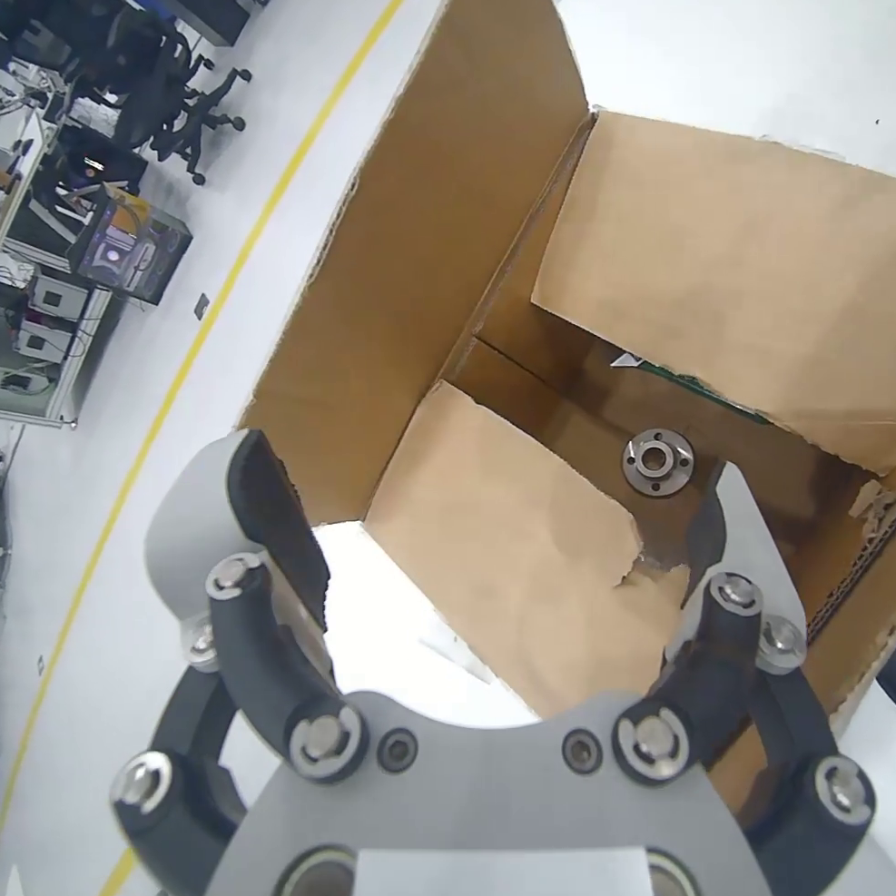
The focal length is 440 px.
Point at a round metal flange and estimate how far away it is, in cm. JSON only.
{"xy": [656, 457], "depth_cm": 36.2}
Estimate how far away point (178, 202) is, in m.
2.515
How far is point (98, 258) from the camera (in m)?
2.159
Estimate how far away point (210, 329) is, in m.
2.051
